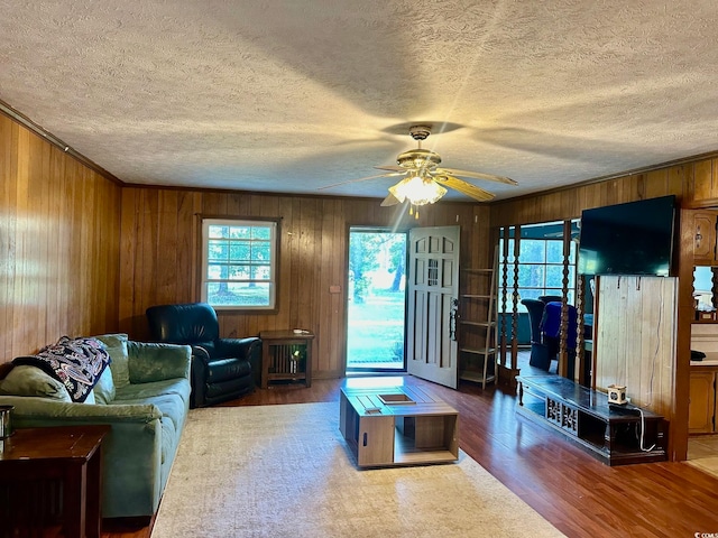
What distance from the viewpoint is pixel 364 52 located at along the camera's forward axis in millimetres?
1967

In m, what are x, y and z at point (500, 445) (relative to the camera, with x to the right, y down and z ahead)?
(1.21, 1.50, 4.04)

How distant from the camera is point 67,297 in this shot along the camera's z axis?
3.93 m

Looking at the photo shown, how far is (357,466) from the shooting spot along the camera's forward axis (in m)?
3.50

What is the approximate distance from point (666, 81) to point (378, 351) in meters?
6.06

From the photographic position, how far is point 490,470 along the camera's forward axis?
3.52 metres

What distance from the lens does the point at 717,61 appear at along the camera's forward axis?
1969 millimetres

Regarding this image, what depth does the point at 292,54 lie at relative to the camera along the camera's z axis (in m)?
2.00

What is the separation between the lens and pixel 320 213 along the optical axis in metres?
6.28

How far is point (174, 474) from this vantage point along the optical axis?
331cm

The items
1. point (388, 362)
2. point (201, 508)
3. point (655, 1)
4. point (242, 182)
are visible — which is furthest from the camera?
point (388, 362)

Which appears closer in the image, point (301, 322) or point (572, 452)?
point (572, 452)

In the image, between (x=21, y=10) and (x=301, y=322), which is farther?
(x=301, y=322)

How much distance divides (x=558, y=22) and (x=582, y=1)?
0.14 m

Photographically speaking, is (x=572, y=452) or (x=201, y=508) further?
(x=572, y=452)

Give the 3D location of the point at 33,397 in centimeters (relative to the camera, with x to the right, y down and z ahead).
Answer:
(-179, 71, 261)

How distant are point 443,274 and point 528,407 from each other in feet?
6.33

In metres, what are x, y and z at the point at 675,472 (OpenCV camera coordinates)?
(2.41, 1.55, 3.62)

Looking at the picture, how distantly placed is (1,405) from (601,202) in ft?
16.2

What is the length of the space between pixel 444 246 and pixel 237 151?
313cm

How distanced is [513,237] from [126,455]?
5700 mm

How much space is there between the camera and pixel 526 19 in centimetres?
168

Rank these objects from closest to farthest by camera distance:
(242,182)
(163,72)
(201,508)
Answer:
(163,72), (201,508), (242,182)
